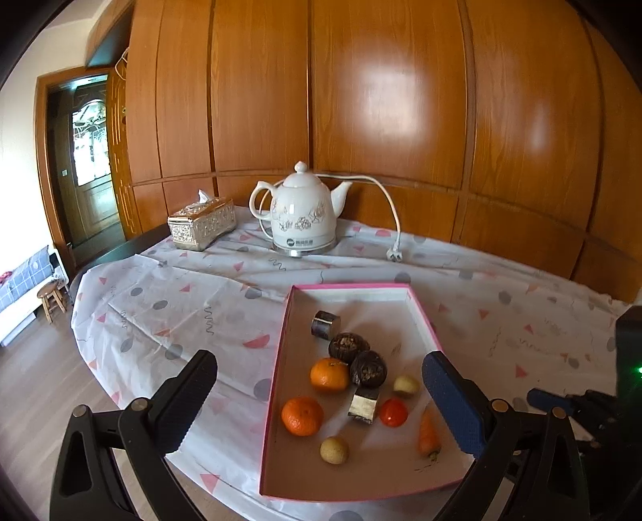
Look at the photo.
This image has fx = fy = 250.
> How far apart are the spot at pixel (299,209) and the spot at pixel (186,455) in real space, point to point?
approx. 470 millimeters
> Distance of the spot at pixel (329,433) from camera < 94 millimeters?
no
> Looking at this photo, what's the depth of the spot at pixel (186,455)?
approx. 189 millimeters
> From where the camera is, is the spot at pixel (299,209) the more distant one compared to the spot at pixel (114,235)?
no
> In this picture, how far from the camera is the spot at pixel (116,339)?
approx. 307 millimeters
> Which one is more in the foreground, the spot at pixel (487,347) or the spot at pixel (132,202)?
the spot at pixel (487,347)
